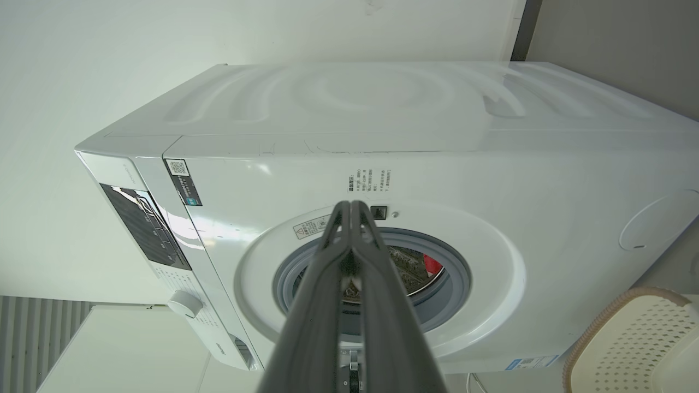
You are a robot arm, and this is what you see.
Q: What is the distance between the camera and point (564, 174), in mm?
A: 301 mm.
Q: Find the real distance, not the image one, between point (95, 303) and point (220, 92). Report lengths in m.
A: 1.824 m.
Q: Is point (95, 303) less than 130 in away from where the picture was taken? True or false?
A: True.
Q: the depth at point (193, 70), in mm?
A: 810 mm.
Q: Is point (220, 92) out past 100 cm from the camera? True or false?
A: False.
